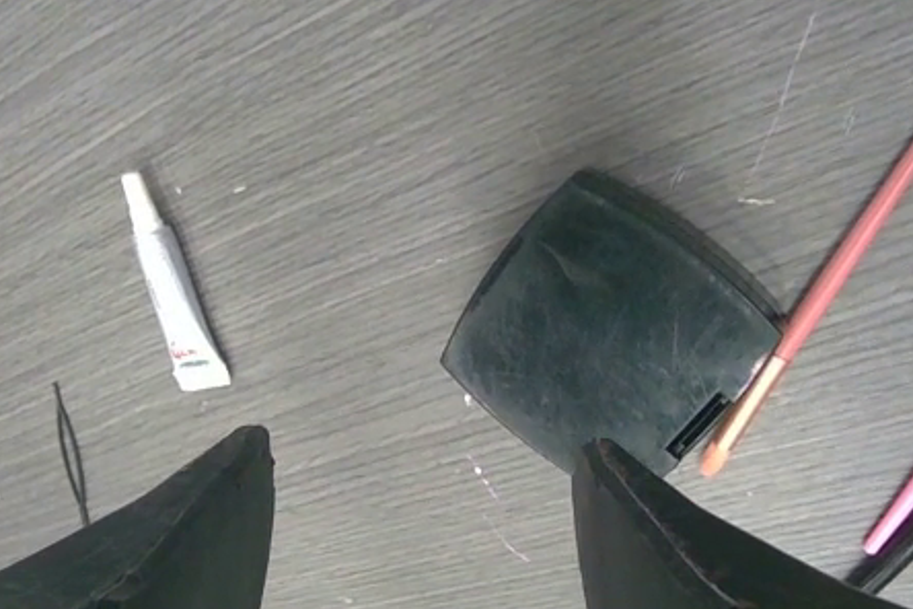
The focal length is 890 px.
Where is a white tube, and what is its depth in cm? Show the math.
Location: (196, 361)
Edge pixels: (123, 176), (207, 388)
Apparent span = √((207 − 123)² + (388 − 176)²) = 228 px
Actual span ≈ 7.0 cm
Depth = focal length × actual span ÷ apparent span = 890 × 7.0 ÷ 228 = 27.3 cm
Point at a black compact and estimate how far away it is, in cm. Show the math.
Location: (613, 336)
Edge pixels: (527, 444), (693, 229)
Apparent span = √((693 − 527)² + (444 − 229)²) = 272 px
Actual span ≈ 6.9 cm
Depth = focal length × actual span ÷ apparent span = 890 × 6.9 ÷ 272 = 22.6 cm
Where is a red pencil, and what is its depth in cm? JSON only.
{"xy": [911, 161], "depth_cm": 19.4}
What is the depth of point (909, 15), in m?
0.188
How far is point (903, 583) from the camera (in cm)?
23.0
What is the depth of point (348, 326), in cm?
26.4
